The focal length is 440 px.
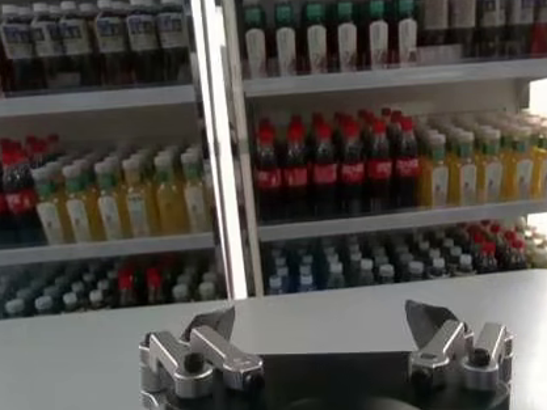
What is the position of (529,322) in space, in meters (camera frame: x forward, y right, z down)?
(0.462, 0.289, 0.133)

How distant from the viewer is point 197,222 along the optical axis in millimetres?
1112

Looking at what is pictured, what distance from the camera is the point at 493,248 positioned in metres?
1.112

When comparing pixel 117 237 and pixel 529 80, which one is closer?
pixel 117 237

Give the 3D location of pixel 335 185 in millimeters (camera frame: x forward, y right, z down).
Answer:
(1103, 159, -49)

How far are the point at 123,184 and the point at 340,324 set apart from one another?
2.644 ft

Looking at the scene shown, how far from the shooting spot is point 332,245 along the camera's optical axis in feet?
4.245

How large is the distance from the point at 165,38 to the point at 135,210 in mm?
418

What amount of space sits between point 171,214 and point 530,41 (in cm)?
100.1

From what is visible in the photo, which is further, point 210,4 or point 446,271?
point 446,271

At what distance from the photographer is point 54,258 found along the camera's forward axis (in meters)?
1.132

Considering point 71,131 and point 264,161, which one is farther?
point 71,131

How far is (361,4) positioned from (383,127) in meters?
0.295

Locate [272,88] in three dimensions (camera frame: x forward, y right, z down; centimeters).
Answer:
(103.3, -0.1, -27.2)

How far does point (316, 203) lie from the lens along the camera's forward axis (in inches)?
43.94

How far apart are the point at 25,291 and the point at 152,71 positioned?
2.306ft

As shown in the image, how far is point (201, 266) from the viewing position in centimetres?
130.5

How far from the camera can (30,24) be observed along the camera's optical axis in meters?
1.062

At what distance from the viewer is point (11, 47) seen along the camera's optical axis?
3.484 ft

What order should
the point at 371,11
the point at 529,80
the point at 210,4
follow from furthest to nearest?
the point at 529,80 → the point at 371,11 → the point at 210,4

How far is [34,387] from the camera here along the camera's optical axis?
1.495ft

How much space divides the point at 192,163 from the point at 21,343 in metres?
0.624

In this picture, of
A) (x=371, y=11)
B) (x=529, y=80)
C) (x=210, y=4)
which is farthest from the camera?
(x=529, y=80)
